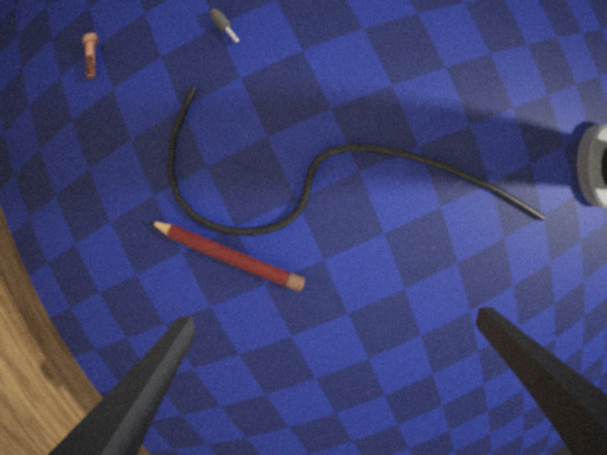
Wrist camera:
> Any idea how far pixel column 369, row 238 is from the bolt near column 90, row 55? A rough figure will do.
29 cm
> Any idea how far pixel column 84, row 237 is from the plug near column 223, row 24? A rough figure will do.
23 cm
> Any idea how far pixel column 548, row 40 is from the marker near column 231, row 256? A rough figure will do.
37 cm
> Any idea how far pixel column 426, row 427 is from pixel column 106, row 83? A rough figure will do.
48 cm
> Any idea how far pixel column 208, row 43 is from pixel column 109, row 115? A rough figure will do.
11 cm
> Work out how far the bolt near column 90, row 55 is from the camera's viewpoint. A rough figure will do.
20 cm
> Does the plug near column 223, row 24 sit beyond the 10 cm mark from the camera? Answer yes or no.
yes
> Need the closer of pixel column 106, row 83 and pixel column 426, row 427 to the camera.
pixel column 106, row 83
